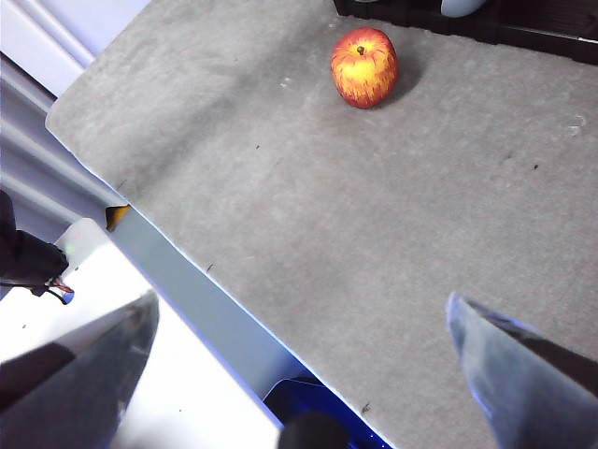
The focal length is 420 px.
How far away does the apple at (364, 63) sit from the point where this was shot? Tell me briefly.
About 41.6 cm from the camera.
How far should the jaws open to grab the apple at (364, 63)? Tell me briefly.
6.5 cm
